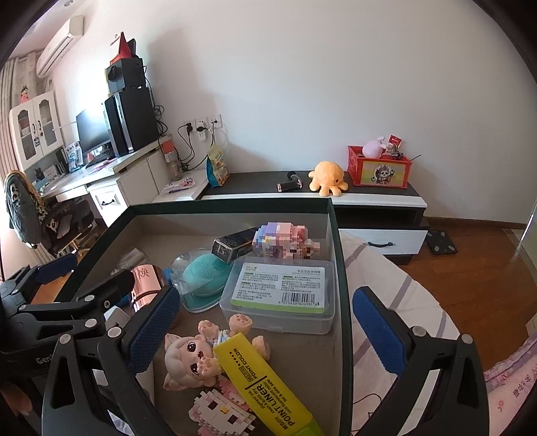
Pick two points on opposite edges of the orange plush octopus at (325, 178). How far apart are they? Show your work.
Actual size ~ 16.4 cm
Edges: (310, 178), (344, 178)
Size in pixels = 344 - 310 = 34 px
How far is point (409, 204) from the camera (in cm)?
82.7
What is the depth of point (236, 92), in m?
0.97
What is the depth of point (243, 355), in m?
0.10
